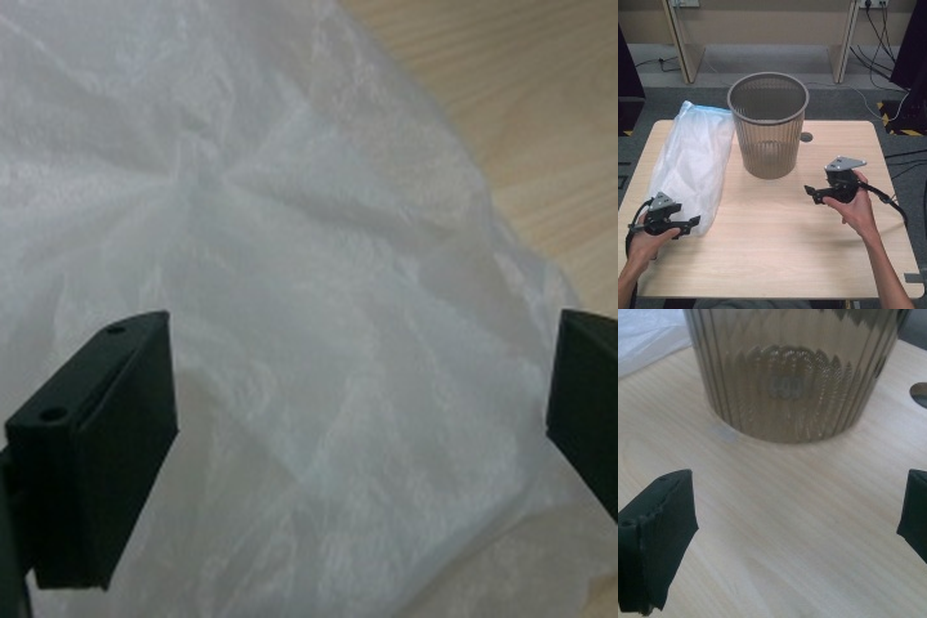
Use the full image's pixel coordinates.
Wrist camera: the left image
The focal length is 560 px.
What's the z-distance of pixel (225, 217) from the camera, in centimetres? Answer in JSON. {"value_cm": 15.5}
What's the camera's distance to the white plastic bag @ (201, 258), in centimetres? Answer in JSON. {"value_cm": 14.7}
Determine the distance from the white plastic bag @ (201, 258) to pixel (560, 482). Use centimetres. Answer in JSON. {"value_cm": 10.1}
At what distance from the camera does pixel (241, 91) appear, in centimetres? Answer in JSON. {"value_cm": 18.4}
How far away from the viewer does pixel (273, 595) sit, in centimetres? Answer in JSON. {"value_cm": 10.7}
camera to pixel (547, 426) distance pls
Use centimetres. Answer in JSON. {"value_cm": 12.3}
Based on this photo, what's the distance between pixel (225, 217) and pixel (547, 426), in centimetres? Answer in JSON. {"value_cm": 9.7}
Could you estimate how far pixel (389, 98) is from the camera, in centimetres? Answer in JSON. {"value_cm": 18.7}
